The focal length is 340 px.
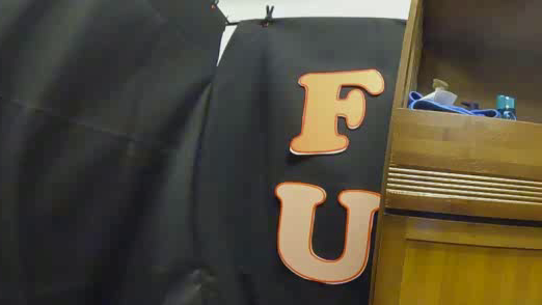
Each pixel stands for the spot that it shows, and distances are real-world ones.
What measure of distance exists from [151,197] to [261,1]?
5.932ft

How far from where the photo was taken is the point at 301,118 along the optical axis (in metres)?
1.041

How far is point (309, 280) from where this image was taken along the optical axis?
0.909 metres

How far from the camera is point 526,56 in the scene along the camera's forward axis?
26.64 inches

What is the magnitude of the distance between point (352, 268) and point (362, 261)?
0.036 meters

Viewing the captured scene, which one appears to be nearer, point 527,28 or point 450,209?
point 450,209

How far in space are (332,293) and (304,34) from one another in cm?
101.2

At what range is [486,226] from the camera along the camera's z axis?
0.338 m

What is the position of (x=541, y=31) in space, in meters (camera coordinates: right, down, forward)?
(0.624, -0.379, 0.576)

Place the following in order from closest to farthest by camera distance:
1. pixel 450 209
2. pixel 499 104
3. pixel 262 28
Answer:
pixel 450 209, pixel 499 104, pixel 262 28

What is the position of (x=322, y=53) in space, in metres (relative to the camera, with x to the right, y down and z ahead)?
(0.156, -0.393, 1.118)

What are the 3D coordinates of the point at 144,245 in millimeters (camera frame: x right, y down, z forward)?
(-364, 257, 830)

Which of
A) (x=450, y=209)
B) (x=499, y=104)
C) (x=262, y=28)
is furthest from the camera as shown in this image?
(x=262, y=28)

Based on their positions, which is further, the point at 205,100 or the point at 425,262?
the point at 205,100

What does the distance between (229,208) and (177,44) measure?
59.2cm

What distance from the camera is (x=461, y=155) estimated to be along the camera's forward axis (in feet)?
1.232

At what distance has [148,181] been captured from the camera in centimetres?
87.5

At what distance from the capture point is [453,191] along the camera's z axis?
1.196 feet

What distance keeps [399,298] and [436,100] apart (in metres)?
0.379

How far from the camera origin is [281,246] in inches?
37.59

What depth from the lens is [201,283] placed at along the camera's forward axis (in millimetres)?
939

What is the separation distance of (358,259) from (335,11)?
41.28 inches

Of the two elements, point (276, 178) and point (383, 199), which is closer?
point (383, 199)
